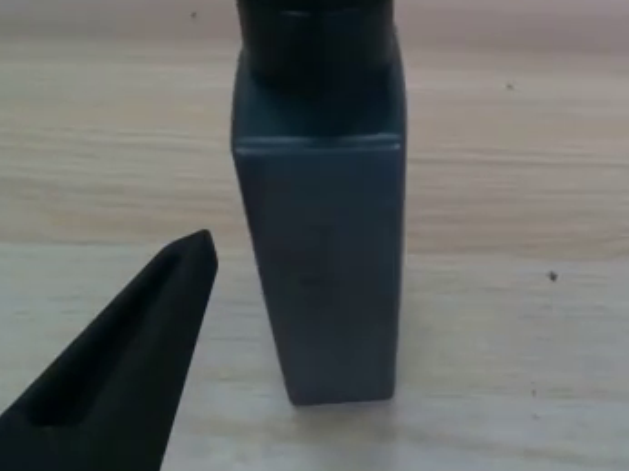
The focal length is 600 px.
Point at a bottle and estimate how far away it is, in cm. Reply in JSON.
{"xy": [317, 219], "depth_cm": 12.8}
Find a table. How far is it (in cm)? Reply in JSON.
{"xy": [589, 399], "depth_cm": 20.4}
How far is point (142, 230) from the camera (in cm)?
24.4
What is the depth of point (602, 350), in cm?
21.7
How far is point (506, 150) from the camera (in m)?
0.289
